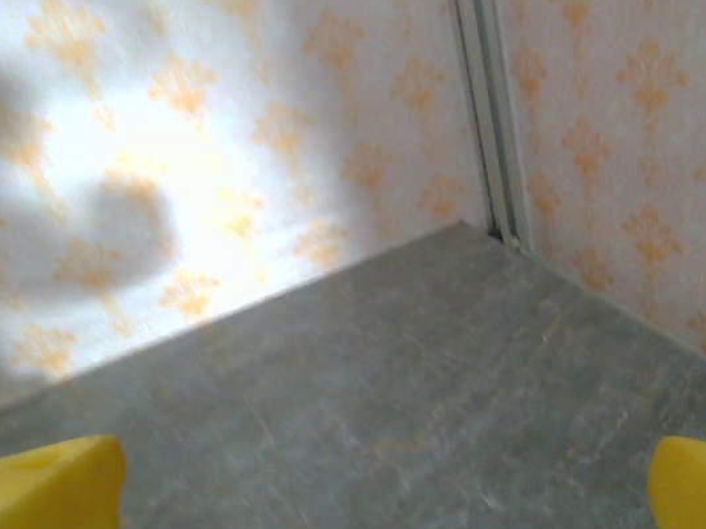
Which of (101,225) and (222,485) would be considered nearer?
(222,485)

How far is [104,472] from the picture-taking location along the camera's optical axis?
0.090m

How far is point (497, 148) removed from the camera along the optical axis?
0.541m

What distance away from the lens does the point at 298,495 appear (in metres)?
0.317

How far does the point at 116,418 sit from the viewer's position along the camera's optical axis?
0.442 meters

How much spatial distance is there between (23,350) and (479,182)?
496mm

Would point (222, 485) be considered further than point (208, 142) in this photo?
No

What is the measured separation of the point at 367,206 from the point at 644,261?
275mm

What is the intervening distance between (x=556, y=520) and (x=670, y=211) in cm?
24.5

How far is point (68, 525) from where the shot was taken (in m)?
0.081

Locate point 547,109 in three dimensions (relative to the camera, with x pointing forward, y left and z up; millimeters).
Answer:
(469, -180, 143)

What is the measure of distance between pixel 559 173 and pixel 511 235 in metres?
0.110

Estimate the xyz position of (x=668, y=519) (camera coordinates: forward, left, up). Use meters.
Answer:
(0.084, -0.054, -0.044)

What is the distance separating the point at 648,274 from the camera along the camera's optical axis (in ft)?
1.372

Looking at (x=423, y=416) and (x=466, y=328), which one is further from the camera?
(x=466, y=328)

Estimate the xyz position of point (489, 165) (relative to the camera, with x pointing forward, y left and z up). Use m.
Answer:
(0.556, -0.149, 0.108)

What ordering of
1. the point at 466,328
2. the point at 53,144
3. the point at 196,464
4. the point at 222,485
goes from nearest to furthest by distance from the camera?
the point at 222,485, the point at 196,464, the point at 466,328, the point at 53,144

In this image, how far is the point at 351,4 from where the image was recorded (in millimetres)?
484

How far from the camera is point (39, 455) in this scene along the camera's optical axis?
86 mm

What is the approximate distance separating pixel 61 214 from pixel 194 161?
12.5 centimetres

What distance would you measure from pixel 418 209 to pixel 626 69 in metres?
0.263

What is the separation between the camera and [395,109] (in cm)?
53.1

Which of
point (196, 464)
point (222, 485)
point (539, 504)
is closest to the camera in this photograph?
point (539, 504)
